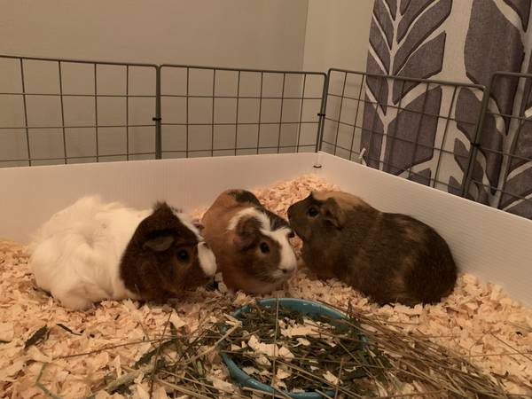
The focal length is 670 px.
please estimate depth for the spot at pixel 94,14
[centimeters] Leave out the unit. 117.0
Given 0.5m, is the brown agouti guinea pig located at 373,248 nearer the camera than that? No
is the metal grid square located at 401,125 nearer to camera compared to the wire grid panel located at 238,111 Yes
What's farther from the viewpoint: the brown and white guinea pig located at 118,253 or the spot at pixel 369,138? spot at pixel 369,138
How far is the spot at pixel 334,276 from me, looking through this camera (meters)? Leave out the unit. 0.996
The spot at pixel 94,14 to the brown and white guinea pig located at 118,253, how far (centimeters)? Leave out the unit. 50.2
